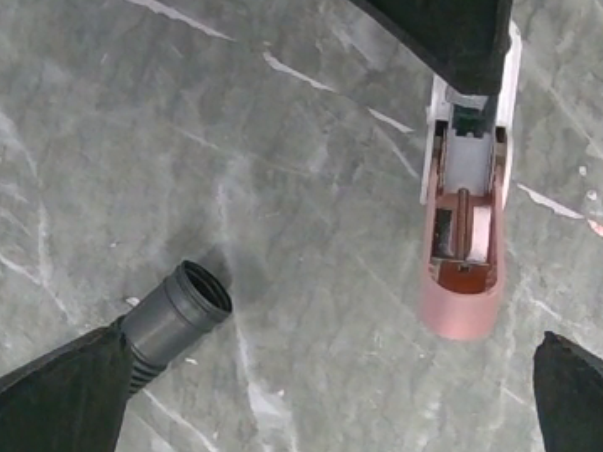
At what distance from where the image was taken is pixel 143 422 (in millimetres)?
278

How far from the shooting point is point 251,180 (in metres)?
0.262

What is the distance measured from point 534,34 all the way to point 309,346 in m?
0.134

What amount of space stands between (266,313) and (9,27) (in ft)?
0.453

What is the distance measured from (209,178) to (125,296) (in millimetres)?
55

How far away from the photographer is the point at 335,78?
0.254 meters

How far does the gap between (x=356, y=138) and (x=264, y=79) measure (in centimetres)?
3.8

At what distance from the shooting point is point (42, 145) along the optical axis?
274 millimetres

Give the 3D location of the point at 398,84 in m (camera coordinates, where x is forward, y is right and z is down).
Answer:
(0.250, 0.034, -0.048)

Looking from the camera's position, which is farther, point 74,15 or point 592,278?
point 74,15

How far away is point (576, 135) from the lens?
0.792ft

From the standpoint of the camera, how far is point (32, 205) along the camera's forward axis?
0.907 feet

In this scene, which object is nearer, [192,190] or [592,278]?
[592,278]

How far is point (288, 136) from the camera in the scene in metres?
0.258

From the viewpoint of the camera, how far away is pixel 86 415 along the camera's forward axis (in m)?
0.128

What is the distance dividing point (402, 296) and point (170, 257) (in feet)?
0.281

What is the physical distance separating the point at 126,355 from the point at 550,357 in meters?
0.085

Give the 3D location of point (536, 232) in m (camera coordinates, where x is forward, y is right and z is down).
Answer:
(0.247, 0.082, 0.002)

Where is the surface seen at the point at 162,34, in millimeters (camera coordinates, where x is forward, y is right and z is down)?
(262, -48, -67)

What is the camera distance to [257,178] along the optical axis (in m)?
0.261
